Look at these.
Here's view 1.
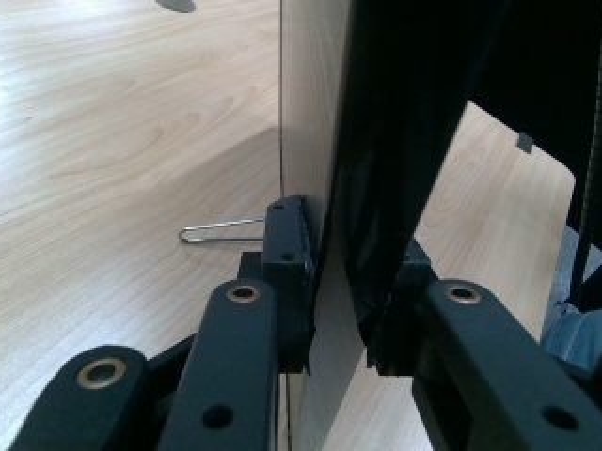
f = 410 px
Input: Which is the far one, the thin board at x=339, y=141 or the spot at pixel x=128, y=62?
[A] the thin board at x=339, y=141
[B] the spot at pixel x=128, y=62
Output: B
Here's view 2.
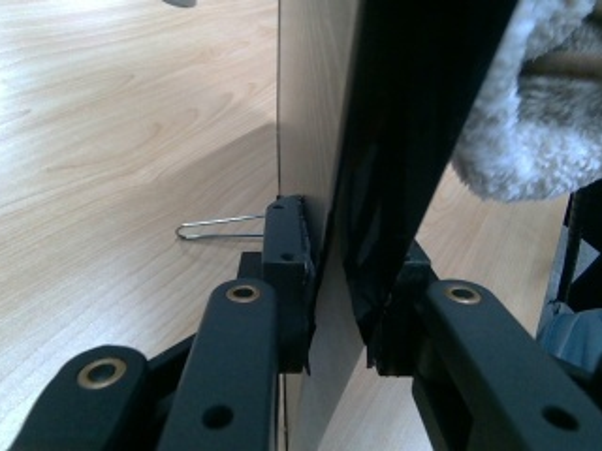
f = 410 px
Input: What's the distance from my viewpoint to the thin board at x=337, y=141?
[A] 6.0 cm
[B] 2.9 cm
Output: A
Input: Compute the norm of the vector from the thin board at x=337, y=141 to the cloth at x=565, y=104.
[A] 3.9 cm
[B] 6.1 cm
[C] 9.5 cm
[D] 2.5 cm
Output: C
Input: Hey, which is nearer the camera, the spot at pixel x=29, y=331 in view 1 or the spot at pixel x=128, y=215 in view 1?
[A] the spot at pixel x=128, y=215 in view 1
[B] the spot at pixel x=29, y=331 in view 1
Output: B
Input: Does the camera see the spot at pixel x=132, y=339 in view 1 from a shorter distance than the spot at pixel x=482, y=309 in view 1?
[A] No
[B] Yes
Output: A
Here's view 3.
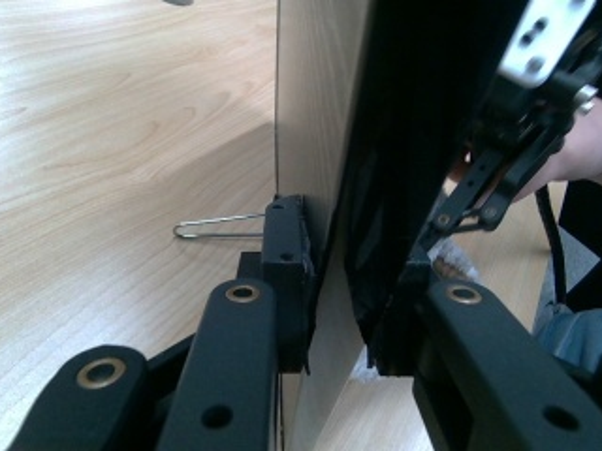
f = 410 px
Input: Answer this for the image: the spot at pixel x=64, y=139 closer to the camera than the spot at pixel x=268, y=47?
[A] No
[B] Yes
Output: B
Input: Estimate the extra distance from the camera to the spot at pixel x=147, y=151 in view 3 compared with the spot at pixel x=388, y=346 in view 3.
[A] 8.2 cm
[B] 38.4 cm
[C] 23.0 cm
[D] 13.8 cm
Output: C
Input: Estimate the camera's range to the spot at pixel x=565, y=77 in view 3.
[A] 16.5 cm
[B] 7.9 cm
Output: A
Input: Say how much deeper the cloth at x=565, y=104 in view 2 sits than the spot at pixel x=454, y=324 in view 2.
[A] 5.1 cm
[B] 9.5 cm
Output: A
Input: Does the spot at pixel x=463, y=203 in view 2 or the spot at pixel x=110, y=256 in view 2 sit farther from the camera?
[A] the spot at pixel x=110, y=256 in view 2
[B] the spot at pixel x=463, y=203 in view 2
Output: B
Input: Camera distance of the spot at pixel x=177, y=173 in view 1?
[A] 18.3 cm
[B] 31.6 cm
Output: B
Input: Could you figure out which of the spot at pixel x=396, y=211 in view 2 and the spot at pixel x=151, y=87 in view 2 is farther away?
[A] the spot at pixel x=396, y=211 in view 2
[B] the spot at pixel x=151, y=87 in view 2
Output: B
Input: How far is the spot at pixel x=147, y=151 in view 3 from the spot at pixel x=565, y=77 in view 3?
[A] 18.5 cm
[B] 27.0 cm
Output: B
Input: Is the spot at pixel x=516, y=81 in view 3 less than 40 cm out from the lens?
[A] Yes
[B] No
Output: A
